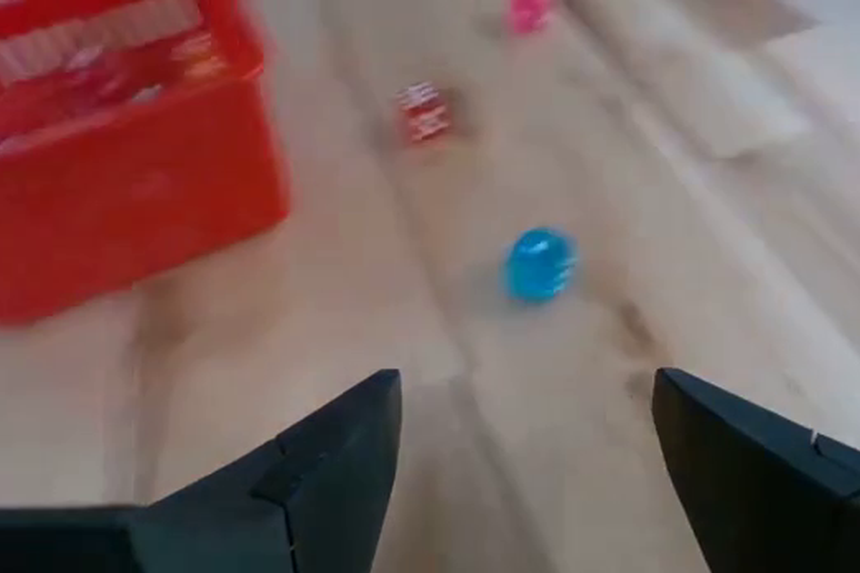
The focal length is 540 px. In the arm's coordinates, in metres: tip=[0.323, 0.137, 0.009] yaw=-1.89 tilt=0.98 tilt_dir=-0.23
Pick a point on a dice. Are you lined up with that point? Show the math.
Dice: pixel (539, 262)
Spot straight below the gripper: (543, 432)
Gap right in the picture ≈ 0.001 m
Gap up in the picture ≈ 0.040 m
Picture right, in the arm's axes = (cos(yaw), sin(yaw)) = (cos(-1.89), sin(-1.89)) = (-0.314, -0.949)
Picture up, in the arm's axes = (-sin(yaw), cos(yaw)) = (0.949, -0.314)
Move = gap right × picture right + gap up × picture up = 0.001 × (-0.314, -0.949) + 0.040 × (0.949, -0.314) = (0.038, -0.014) m
Target = tip + move = (0.323, 0.137) + (0.038, -0.014) = (0.361, 0.123) m
Distance to move = √(0.038² + (-0.014)²) = 0.040 m
Lined up (within 0.02 m)? 0.040 ≥ 0.02, so no
